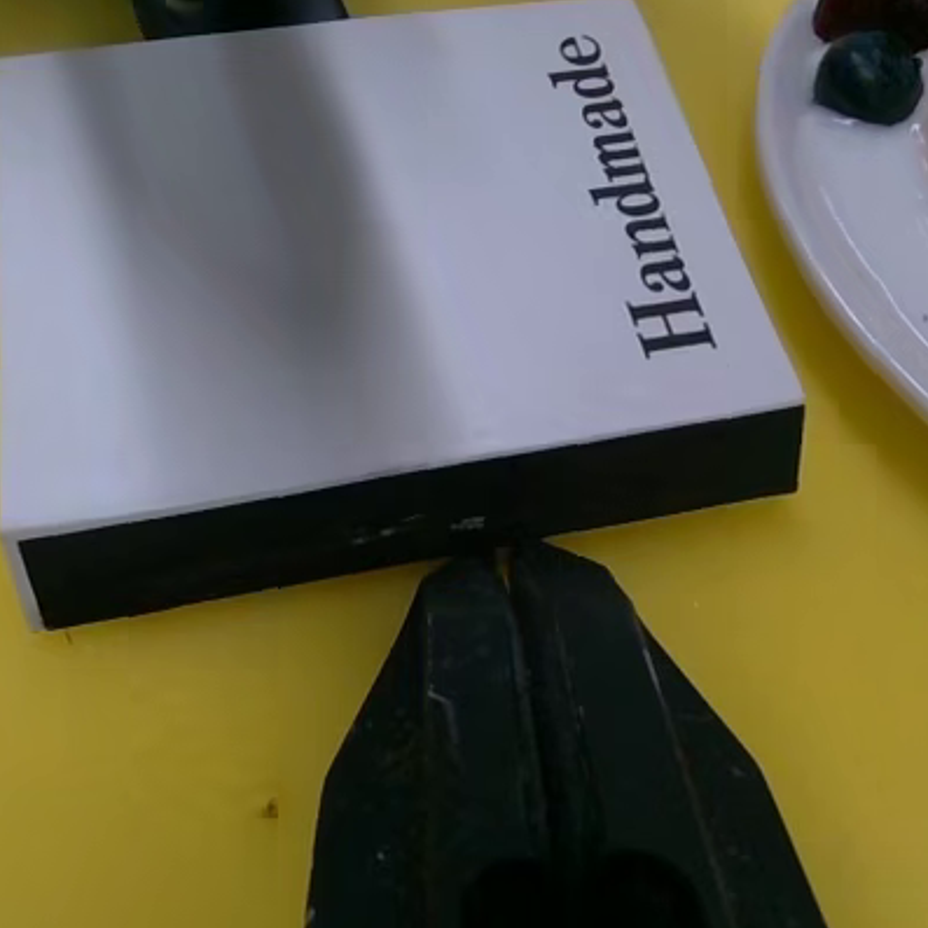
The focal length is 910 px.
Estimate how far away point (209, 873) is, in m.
0.085
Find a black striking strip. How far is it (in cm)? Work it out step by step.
Position in the image: (452, 510)
Edges: (31, 586), (797, 451)
Size in pixels = sqrt((797 - 31)**2 + (586 - 451)**2) = 778 px
Physical size ~ 8.0 cm
Depth = focal length * physical size / size in pixels = 910 * 8.0 / 778 = 9.4 cm
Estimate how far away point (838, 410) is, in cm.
11.6
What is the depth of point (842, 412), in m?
0.116
